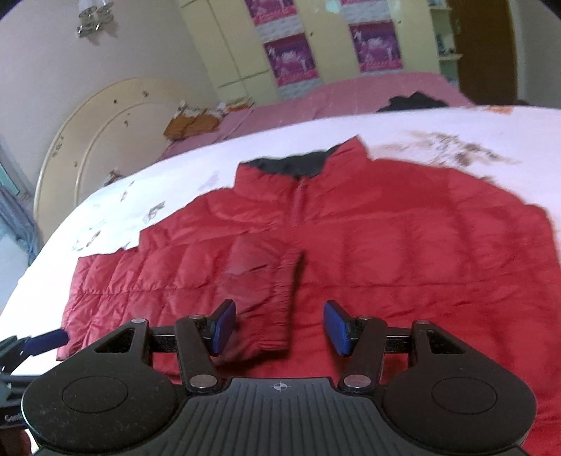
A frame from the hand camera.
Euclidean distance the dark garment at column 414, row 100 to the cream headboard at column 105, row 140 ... 1.57 m
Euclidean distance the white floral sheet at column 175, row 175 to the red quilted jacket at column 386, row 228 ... 0.45 m
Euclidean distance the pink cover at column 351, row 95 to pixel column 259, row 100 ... 1.19 m
